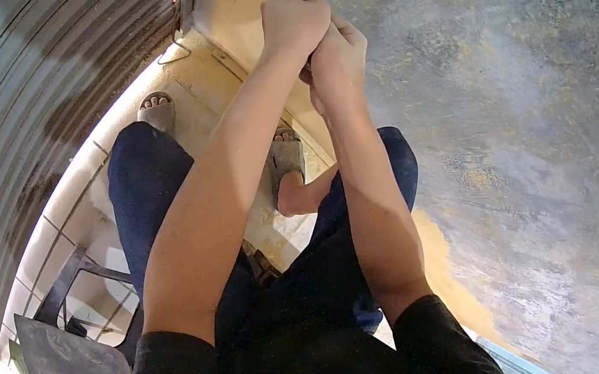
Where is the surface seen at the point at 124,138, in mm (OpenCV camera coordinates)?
(-176, -52, 225)

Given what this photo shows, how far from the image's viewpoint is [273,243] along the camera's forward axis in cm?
84.9

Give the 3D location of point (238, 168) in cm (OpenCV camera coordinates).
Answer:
(-4.9, -1.5, 21.0)

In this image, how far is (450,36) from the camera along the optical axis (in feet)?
0.854

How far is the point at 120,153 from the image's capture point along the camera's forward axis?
22.4 cm

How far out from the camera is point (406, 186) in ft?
1.204

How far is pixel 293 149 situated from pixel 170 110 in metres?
0.363

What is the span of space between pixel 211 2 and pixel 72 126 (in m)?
0.452

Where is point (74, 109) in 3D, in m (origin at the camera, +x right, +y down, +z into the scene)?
(-0.490, -0.181, 0.410)

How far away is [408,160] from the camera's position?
14.44 inches

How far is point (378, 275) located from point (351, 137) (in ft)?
0.610

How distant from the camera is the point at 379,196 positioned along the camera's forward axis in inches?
11.30

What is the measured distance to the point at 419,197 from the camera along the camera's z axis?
2.236 feet

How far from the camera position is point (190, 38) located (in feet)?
2.154

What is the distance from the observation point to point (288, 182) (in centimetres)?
73.5
